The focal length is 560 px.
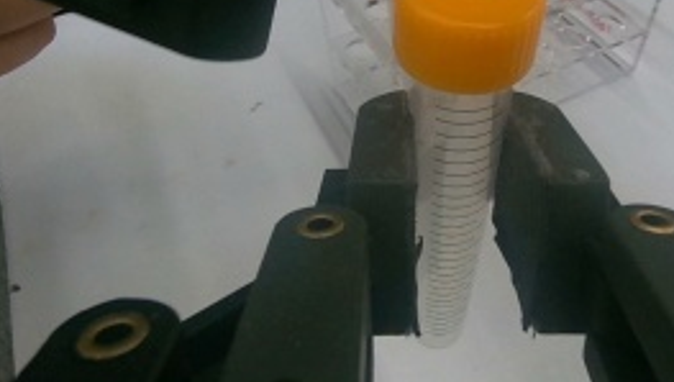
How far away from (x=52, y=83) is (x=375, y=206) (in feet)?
1.075

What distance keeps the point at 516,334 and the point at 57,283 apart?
0.197 metres

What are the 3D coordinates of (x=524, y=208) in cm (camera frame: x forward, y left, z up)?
(8.1, -2.8, -0.3)

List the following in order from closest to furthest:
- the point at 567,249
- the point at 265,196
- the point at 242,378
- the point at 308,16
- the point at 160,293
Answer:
the point at 242,378
the point at 567,249
the point at 160,293
the point at 265,196
the point at 308,16

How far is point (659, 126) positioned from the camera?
0.269 metres

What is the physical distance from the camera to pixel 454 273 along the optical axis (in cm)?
11.0

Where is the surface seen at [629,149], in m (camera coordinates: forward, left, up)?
(0.263, -0.147, 0.020)

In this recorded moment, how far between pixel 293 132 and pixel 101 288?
0.374 feet

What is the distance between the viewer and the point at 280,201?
274 mm

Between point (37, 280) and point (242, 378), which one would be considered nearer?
point (242, 378)

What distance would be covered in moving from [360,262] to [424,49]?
0.087 ft

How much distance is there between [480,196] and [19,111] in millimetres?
319

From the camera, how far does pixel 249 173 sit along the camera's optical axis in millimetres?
287

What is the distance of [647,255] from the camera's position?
62 mm

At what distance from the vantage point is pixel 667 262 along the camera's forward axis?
6.0cm

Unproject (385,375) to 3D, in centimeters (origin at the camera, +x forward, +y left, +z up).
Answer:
(21.7, -1.9, -7.0)

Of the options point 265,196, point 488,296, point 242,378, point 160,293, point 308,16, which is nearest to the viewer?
point 242,378

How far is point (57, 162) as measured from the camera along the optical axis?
1.013 ft

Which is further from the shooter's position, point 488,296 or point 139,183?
point 139,183

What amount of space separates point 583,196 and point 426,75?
27 mm

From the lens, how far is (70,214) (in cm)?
28.6

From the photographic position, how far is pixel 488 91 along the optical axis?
2.76 inches

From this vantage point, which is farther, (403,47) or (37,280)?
(37,280)
